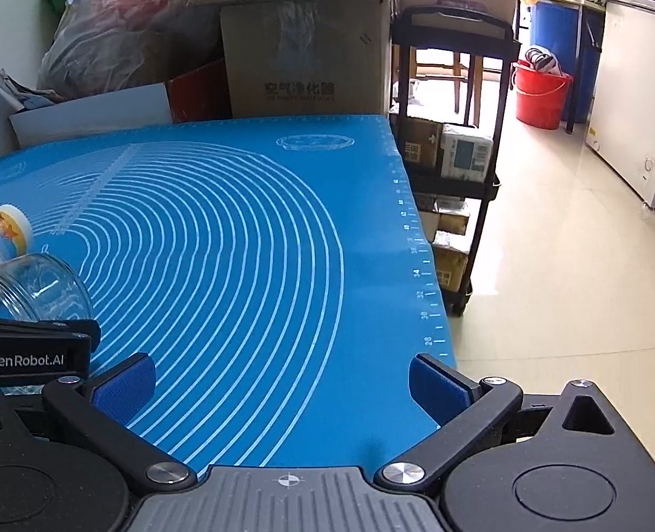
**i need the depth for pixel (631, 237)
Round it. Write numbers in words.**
One hundred fourteen centimetres

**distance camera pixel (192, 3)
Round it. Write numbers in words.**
Forty-two centimetres

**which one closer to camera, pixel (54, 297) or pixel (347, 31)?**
Pixel (54, 297)

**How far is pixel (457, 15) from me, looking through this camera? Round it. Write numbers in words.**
Fifty centimetres

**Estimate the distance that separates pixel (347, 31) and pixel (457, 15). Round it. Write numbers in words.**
Eighteen centimetres

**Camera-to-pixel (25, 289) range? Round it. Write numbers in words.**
Seventeen centimetres

